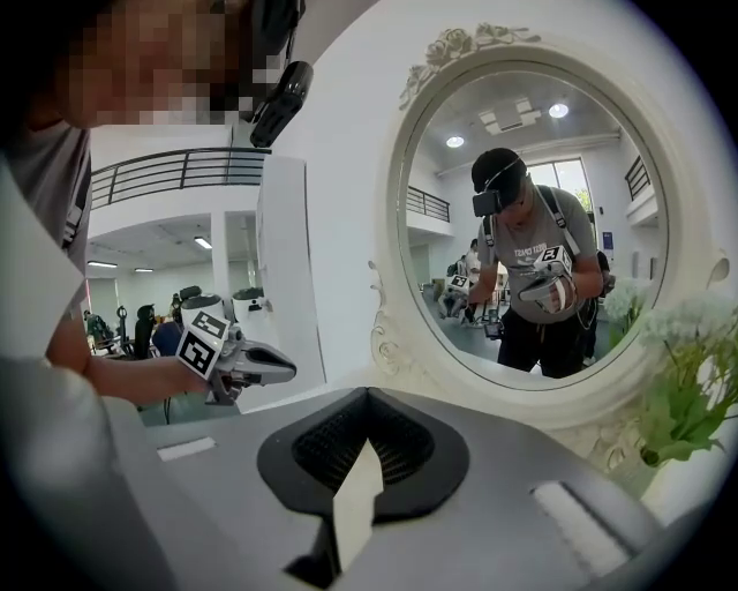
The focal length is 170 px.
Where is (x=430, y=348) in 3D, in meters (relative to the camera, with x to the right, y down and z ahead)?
(0.122, 0.100, 0.336)

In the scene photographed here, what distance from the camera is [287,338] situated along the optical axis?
966 millimetres

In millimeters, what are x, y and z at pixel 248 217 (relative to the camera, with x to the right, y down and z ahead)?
(-2153, -1435, 2554)

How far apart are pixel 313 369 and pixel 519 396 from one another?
1089mm

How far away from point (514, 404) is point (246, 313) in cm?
239.4

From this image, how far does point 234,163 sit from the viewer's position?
2.24 m

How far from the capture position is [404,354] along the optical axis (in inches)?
15.47

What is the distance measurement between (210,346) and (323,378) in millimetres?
1021

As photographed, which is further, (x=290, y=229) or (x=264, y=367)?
(x=290, y=229)

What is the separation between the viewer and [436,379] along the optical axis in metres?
0.33

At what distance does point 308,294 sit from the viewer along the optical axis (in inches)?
39.05

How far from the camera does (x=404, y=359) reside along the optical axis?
0.40 m

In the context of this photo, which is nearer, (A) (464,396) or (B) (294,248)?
(A) (464,396)

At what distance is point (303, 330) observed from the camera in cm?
100.4

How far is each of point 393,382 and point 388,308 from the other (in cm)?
19.7

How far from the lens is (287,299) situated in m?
0.94

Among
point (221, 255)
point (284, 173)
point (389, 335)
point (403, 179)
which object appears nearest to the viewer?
point (403, 179)

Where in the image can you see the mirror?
(449, 232)
